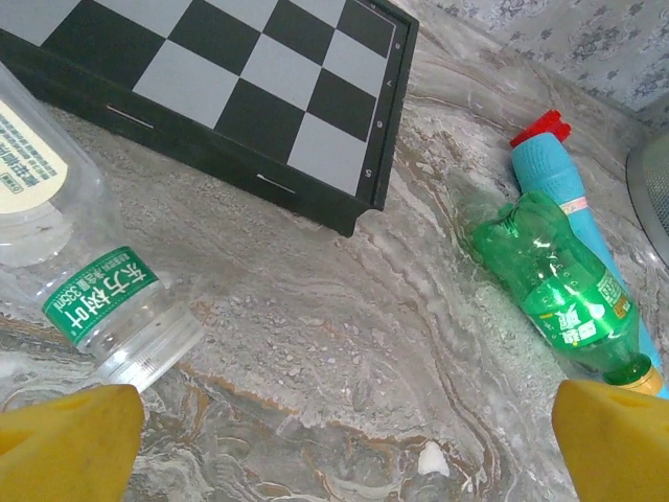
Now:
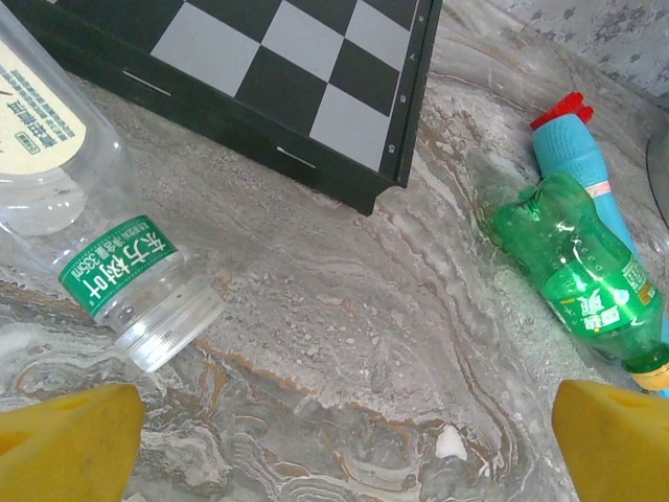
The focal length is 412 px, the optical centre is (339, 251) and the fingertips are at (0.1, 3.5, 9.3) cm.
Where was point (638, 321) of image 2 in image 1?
[614, 334]
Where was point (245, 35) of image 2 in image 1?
[224, 68]
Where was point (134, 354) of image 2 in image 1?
[115, 380]
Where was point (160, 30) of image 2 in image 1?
[141, 68]
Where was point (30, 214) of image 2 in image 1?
[13, 250]
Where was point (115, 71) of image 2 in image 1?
[99, 106]
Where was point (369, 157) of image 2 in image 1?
[346, 182]
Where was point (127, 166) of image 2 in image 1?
[108, 200]
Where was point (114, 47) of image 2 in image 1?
[97, 84]
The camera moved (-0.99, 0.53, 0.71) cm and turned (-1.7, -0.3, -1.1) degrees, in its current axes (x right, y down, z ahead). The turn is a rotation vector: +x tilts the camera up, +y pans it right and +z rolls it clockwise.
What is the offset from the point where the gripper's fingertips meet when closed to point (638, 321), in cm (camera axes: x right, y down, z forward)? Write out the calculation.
Same point in image 1: (614, 334)
Lens distortion: small
Corrected for the turn = (614, 334) rotated by (1.7, 0.3, 1.1) degrees = (614, 327)
Disparity in x = 614 - 638 = -24 px
Pixels from centre = 614 - 339 = 275 px
Depth = (focal length * move right - pixels from centre * move ahead) / disparity = (412 * (-0.99) - 275 * 0.71) / (-24) = (-407.88 - 195.25) / (-24) = -603.13 / (-24) = 25.1 cm
Right of the camera ~ 18.5 cm
Down from the camera ~ 4.3 cm
Offset = (right, down, depth) - fingertips = (18.5, 4.3, 25.1) - (0.1, 3.5, 9.3) = (18.4, 0.8, 15.8) cm
Would the fingertips close on that exact spot? no
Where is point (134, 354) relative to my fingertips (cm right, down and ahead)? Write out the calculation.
Same point in image 1: (115, 380)
Lens distortion: small
Corrected for the turn = (115, 380) rotated by (1.7, 0.3, 1.1) degrees = (117, 362)
Disparity in x = 117 - 134 = -17 px
Pixels from centre = 117 - 339 = -222 px
Depth = (focal length * move right - pixels from centre * move ahead) / disparity = (412 * (-0.99) - (-222) * 0.71) / (-17) = (-407.88 - (-157.62)) / (-17) = -250.26 / (-17) = 14.7 cm
Right of the camera = (x - centre x) * depth / focal length = (134 - 339) * 14.7 / 412 = -7.3 cm
Down from the camera = (y - centre y) * depth / focal length = (354 - 251) * 14.7 / 412 = 3.7 cm
Offset = (right, down, depth) - fingertips = (-7.3, 3.7, 14.7) - (0.1, 3.5, 9.3) = (-7.4, 0.2, 5.4) cm
Would the fingertips close on that exact spot? no
